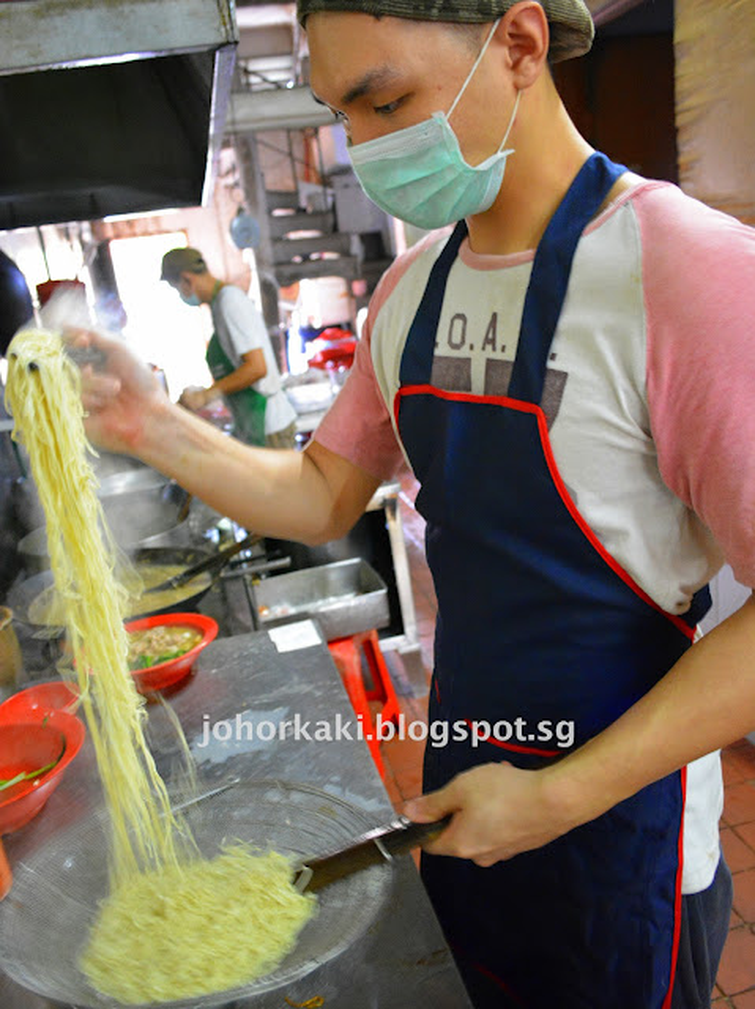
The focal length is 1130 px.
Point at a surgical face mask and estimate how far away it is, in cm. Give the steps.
Location: (431, 169)
Edge pixels: (364, 191), (508, 137)
Apparent size = √((508 − 364)² + (191 − 137)²) = 154 px
True size ≈ 12.5 cm
Distance from the camera = focal length × true size / apparent size = 1130 × 12.5 / 154 = 91.7 cm
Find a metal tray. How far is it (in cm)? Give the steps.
Location: (327, 598)
Edge pixels: (256, 598), (386, 598)
Apparent size = 386 − 256 = 130 px
True size ≈ 26.2 cm
Distance from the camera = focal length × true size / apparent size = 1130 × 26.2 / 130 = 227.7 cm
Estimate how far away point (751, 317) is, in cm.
78.2
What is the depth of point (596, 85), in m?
2.275
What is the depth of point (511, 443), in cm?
91.5
